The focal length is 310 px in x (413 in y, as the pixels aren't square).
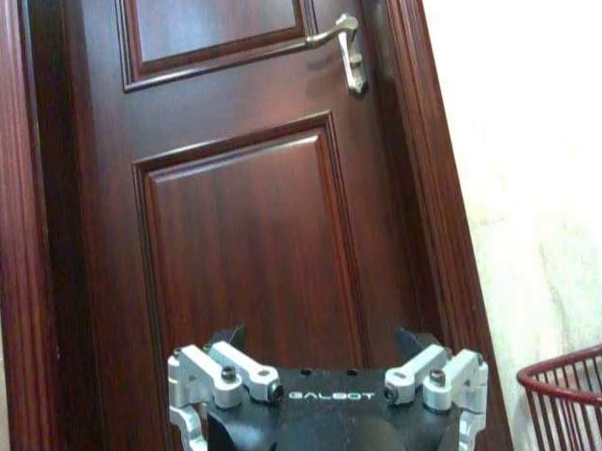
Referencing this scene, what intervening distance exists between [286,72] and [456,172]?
0.40 meters

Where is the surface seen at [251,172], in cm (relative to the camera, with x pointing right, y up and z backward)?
(-10.9, 8.7, -69.6)

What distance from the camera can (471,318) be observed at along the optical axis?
543 mm

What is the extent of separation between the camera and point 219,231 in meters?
0.68

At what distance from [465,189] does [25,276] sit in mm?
812

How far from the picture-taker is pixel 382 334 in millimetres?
651

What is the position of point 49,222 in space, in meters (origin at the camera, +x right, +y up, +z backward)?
(-0.472, 0.004, -0.590)

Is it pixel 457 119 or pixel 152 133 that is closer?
pixel 457 119

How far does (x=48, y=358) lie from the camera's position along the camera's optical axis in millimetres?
548

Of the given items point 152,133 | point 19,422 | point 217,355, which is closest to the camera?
point 217,355

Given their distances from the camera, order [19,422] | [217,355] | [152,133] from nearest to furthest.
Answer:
[217,355] < [19,422] < [152,133]

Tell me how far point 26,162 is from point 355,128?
0.65m

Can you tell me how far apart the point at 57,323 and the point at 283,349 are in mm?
422

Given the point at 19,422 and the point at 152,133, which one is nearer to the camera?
the point at 19,422

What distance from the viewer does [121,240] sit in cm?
67.8

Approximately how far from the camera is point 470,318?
0.54m

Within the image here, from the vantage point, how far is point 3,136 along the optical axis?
59.1 cm

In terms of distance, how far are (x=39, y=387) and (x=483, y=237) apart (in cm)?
81.5

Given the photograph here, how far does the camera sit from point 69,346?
1.933 feet

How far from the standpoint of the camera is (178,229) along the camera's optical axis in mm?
683

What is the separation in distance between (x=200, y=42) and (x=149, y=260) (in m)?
0.39

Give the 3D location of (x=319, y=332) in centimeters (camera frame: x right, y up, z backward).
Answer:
(4.0, -17.1, -65.7)

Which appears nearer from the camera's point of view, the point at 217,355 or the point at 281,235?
the point at 217,355
